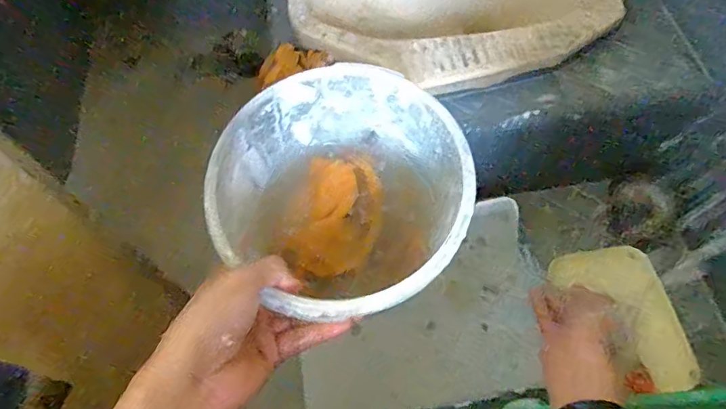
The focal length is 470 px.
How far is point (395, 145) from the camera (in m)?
0.36
